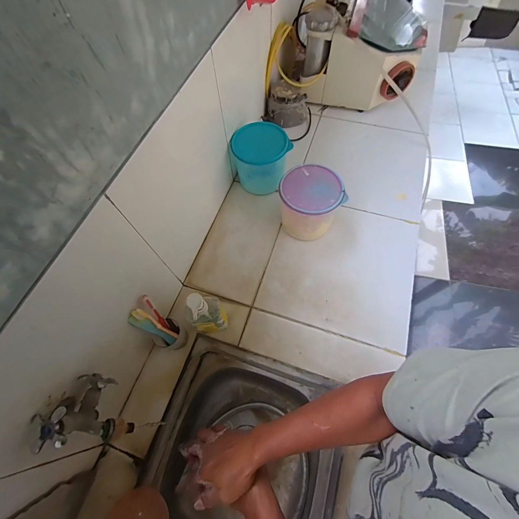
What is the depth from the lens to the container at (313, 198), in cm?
73.7
